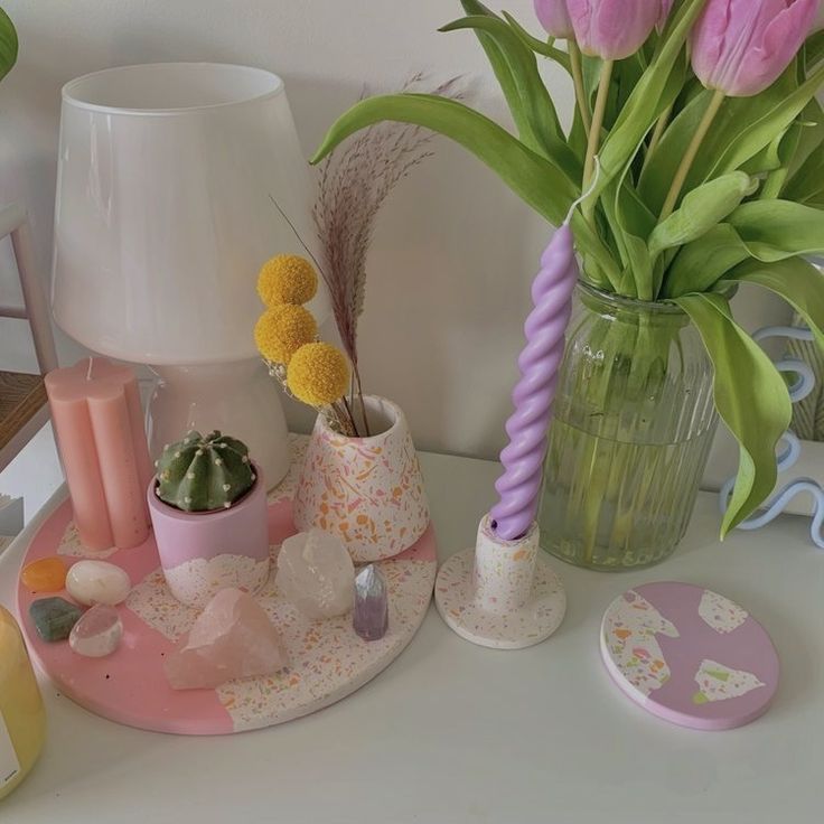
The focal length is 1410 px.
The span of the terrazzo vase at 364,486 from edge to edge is 8.4 cm.
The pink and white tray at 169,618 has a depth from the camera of 91.3 cm.
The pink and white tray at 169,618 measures 24.5 cm across.
